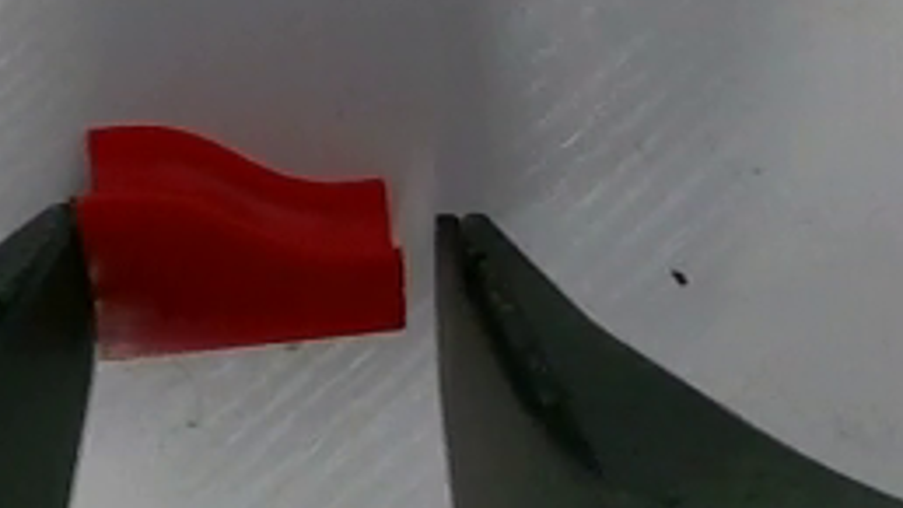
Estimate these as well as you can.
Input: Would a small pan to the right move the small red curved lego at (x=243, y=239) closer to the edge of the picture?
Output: yes
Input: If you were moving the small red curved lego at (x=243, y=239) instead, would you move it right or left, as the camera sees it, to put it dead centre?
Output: right
